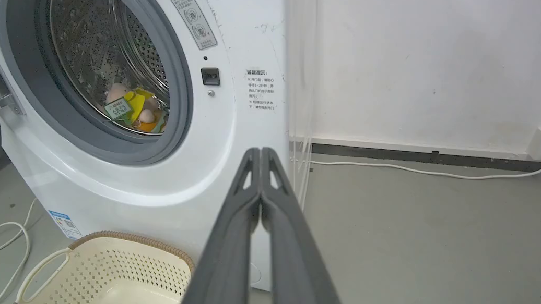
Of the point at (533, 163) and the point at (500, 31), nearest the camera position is the point at (500, 31).
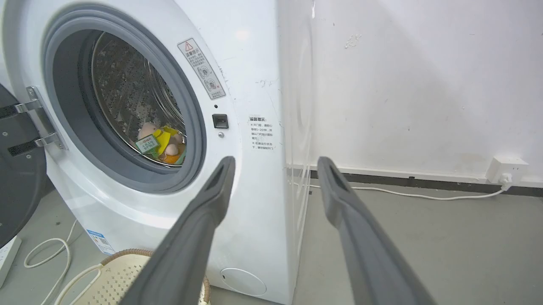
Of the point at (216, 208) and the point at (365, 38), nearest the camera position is the point at (216, 208).
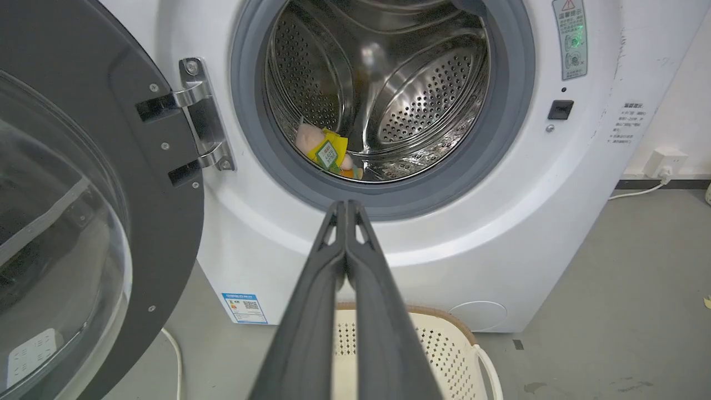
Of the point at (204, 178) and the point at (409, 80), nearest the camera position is the point at (204, 178).
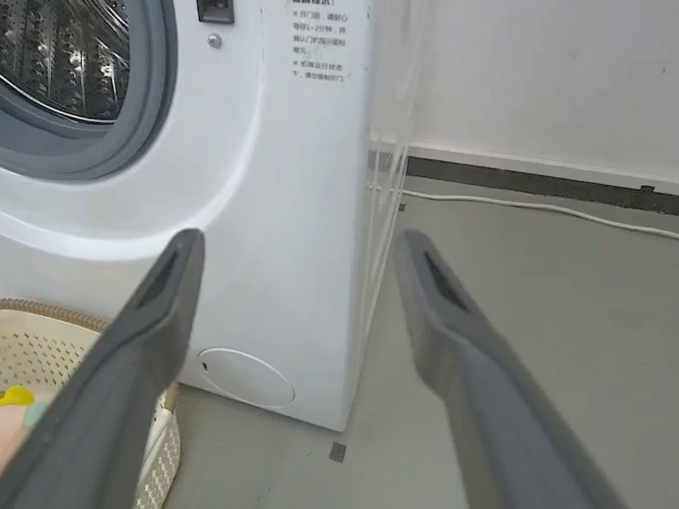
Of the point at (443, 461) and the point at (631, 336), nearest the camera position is the point at (443, 461).
